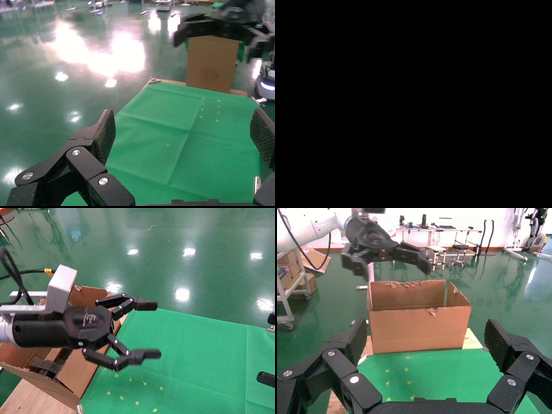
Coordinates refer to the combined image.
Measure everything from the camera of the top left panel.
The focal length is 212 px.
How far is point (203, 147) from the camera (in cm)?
78.4
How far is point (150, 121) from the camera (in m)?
0.900
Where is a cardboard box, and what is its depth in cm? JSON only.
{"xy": [211, 66], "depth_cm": 184.7}
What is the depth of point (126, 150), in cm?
75.5
